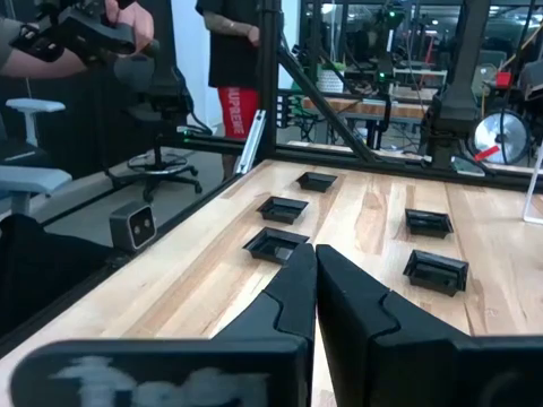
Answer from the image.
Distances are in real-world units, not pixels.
pixel (x=96, y=88) / pixel (x=501, y=174) distance:
3275 mm
pixel (x=384, y=173) ↔ pixel (x=350, y=230) distance:
300 mm
pixel (x=476, y=244) depth (from camera):
480 mm
pixel (x=138, y=140) compared to pixel (x=384, y=173), nearer:
pixel (x=384, y=173)
camera proximity pixel (x=92, y=110) vs pixel (x=350, y=230):
pixel (x=350, y=230)
more distant of pixel (x=96, y=88) / pixel (x=501, y=174):
pixel (x=96, y=88)
